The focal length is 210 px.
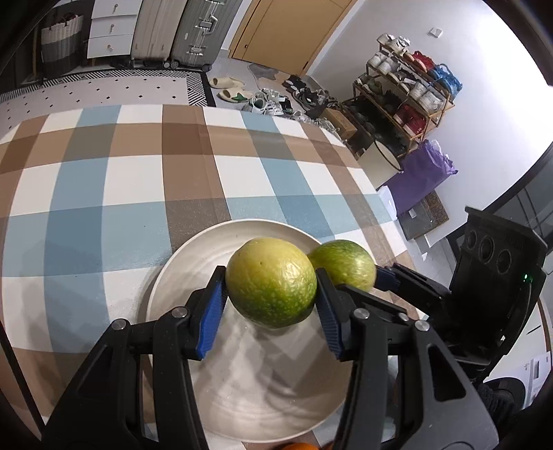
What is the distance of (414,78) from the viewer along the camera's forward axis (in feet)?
3.46

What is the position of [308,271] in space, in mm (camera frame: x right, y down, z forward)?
(19, 27, 104)

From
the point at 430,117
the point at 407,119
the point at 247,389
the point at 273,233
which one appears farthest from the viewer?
the point at 407,119

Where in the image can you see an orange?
(299,446)

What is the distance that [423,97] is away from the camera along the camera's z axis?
98.6 centimetres

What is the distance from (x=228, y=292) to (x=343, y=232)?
24.7cm

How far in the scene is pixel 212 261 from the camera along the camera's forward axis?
19.1 cm

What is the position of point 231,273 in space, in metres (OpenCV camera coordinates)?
(-0.020, 0.029, 0.104)

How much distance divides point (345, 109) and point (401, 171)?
0.76 metres

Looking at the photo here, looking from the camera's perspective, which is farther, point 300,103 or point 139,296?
point 300,103

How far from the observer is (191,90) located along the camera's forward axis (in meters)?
1.10

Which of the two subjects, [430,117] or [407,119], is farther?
[407,119]

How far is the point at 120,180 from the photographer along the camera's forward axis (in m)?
0.19

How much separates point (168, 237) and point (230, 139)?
183 mm

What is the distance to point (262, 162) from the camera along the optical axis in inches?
12.28

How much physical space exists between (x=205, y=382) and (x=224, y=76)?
1.86 metres

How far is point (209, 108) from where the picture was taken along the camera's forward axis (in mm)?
328

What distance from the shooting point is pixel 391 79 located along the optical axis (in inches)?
44.51

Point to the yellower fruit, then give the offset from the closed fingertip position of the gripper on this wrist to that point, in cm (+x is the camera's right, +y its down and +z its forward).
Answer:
[271, 293], offset (0.1, 0.0, -3.7)

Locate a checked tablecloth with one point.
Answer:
(121, 187)
